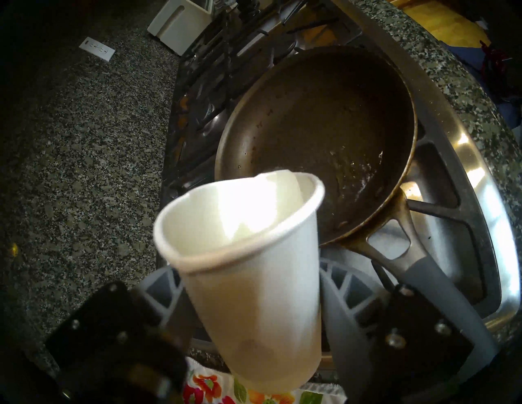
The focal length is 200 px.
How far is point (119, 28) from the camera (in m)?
0.536
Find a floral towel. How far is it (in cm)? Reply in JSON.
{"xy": [207, 386], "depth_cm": 24.9}
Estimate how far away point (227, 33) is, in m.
0.459
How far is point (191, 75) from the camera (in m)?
0.527
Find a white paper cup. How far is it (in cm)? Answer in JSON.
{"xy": [252, 288], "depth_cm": 6.4}
